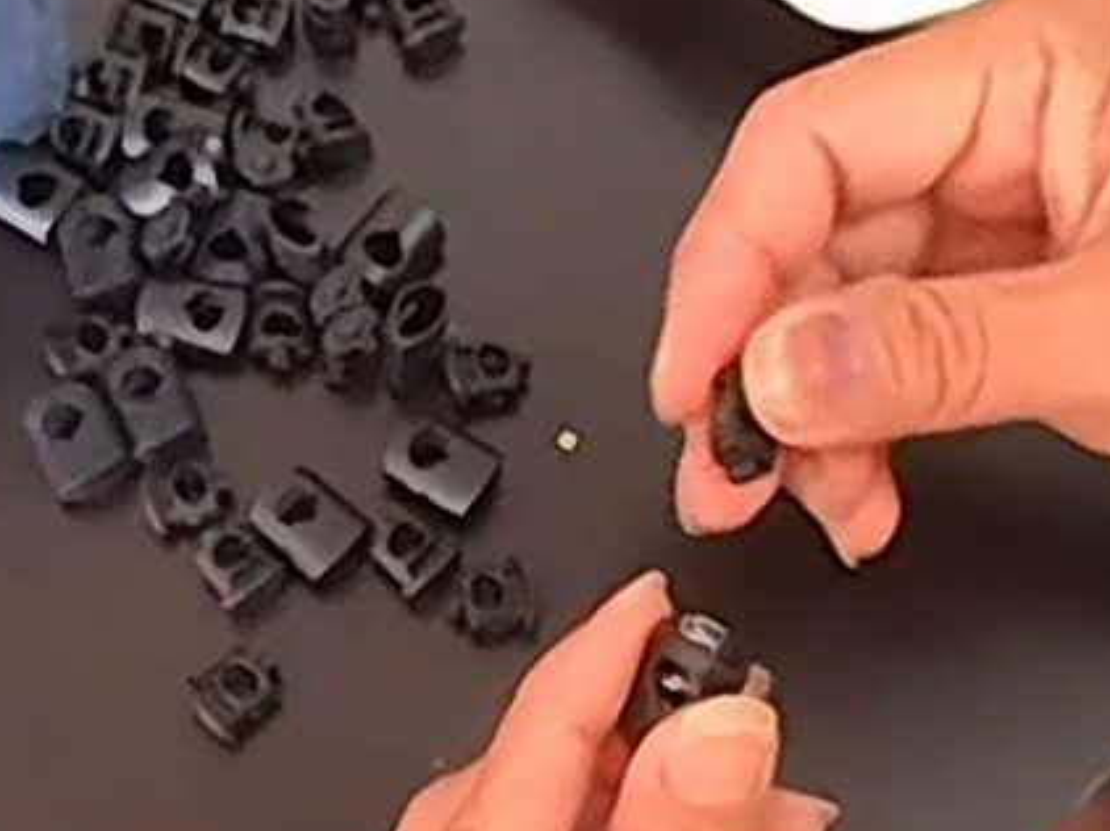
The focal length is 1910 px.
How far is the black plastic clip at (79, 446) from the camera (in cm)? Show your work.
Opposite edges: (46, 387), (110, 505)
Actual size ≈ 2.5 cm
Size in the image = sqrt((110 - 46)^2 + (505 - 387)^2) = 134 px
Distance from the camera = focal length * actual size / size in the image = 1910 * 2.5 / 134 = 35.6 cm
